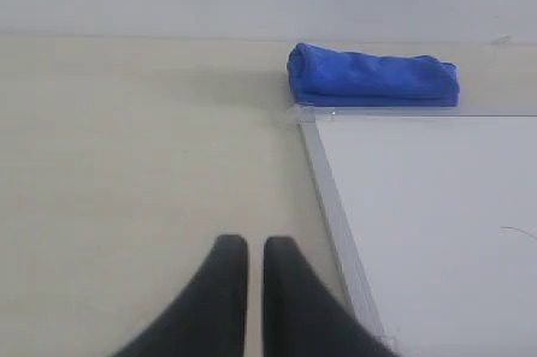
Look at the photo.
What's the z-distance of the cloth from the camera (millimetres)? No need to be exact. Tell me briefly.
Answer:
Estimated at 560 millimetres.
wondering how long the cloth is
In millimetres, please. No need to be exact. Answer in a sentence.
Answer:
I'd guess 163 millimetres.
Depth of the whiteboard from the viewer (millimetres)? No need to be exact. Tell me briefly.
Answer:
Close to 426 millimetres.
